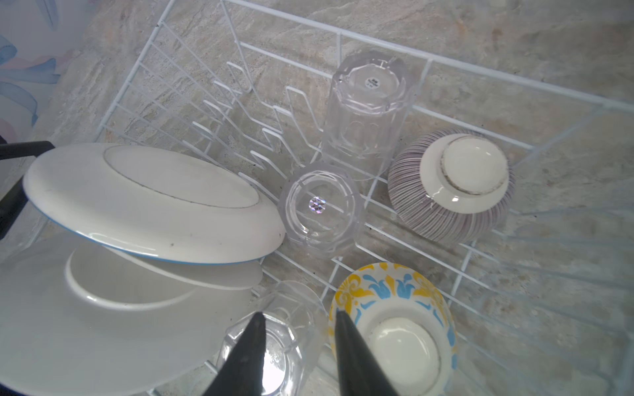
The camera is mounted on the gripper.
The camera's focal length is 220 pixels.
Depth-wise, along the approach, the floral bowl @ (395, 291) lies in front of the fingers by 77 mm.
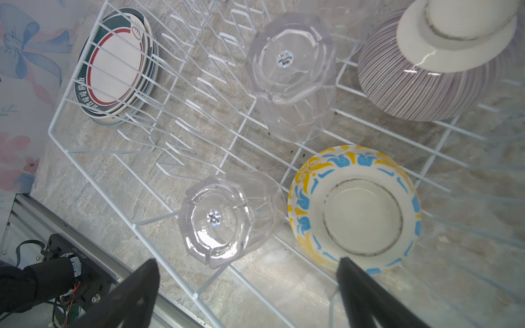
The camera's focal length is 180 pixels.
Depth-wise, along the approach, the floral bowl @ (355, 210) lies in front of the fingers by 47 mm.
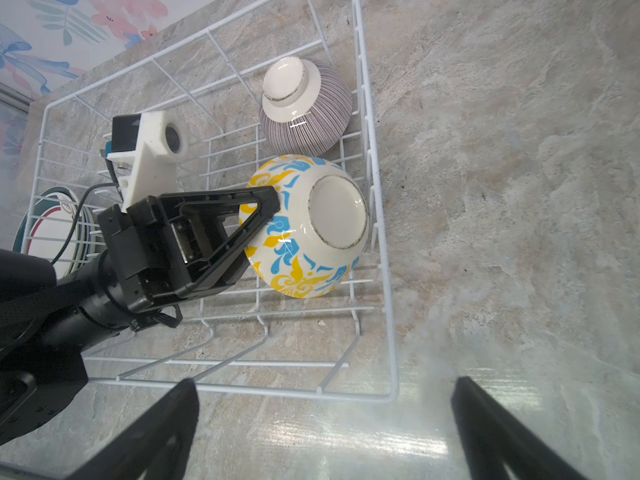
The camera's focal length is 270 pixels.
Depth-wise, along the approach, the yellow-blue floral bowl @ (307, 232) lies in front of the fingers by 118 mm.
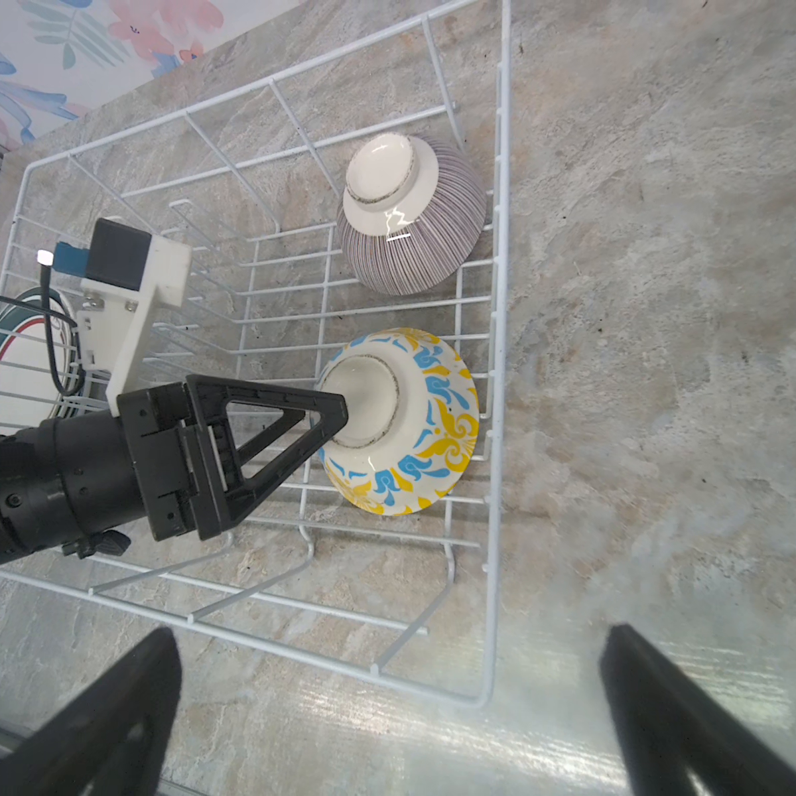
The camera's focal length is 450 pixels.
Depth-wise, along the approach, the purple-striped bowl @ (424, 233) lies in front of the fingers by 235 mm.
